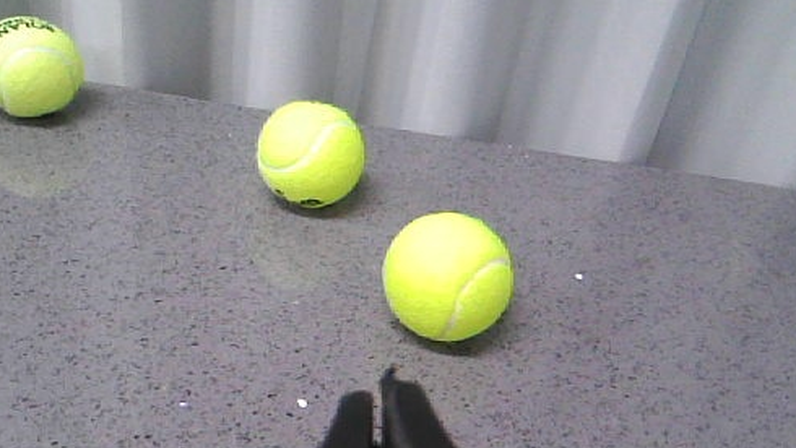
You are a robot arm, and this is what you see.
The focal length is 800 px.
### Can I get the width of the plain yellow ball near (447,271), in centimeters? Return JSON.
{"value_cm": 6.5}

